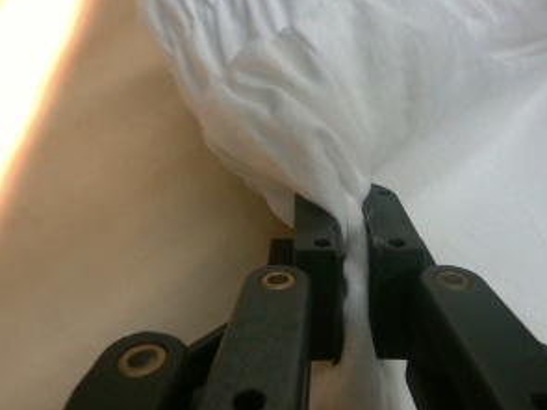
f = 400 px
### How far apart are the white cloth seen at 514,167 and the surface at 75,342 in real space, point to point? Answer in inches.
I'd say 6.0in.

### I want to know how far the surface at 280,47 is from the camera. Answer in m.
Roughly 0.103m from the viewpoint.

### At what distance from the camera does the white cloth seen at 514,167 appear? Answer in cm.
Estimated at 13.2cm.

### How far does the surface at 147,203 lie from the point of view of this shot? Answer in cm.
It's about 14.0cm away.

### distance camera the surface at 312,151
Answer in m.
About 0.093m from the camera.

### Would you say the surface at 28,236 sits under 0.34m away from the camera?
Yes.

